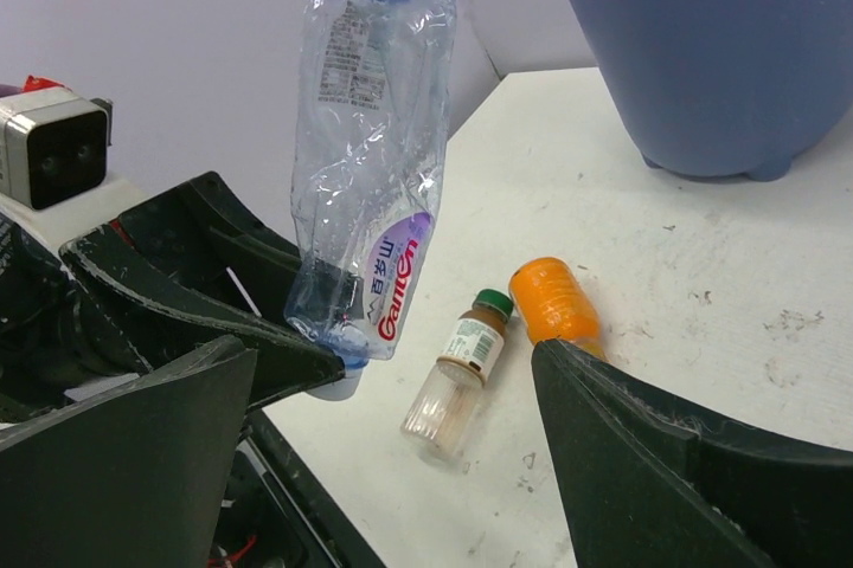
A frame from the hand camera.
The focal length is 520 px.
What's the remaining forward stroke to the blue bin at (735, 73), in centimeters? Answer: 30.7 cm
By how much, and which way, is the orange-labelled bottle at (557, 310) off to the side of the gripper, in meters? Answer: 0.140 m to the right
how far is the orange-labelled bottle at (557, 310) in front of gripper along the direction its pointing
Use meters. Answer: 0.189 m
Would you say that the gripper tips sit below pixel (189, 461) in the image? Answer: No
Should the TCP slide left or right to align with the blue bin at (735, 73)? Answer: Right
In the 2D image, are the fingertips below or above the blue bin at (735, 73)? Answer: Below
